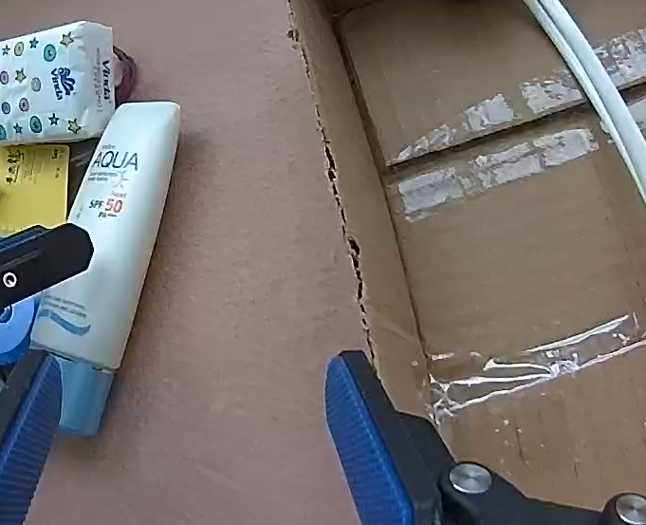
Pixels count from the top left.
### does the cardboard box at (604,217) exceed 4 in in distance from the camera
yes

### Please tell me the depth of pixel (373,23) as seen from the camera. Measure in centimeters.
23.2

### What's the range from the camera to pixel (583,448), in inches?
6.6

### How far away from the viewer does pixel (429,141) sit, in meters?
0.211

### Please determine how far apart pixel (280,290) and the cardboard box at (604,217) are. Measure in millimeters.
122

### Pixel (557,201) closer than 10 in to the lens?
yes

